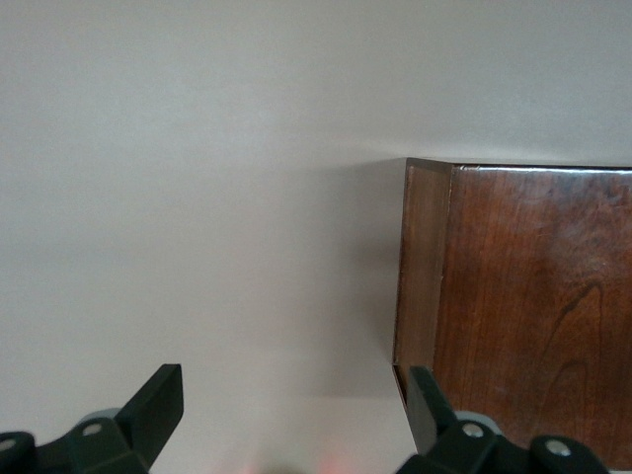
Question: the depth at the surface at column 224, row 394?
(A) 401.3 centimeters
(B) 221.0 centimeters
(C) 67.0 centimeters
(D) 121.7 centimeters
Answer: C

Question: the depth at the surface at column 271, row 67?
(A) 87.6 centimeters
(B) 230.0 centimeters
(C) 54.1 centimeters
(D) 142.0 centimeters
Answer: C

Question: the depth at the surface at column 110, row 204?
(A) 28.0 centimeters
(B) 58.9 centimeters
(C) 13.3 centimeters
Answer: B

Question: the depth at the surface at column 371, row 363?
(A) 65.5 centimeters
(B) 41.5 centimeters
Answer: A

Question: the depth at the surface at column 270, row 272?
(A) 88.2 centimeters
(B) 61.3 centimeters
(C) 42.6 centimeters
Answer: B

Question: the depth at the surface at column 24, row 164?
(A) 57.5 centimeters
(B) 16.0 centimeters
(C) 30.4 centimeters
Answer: A

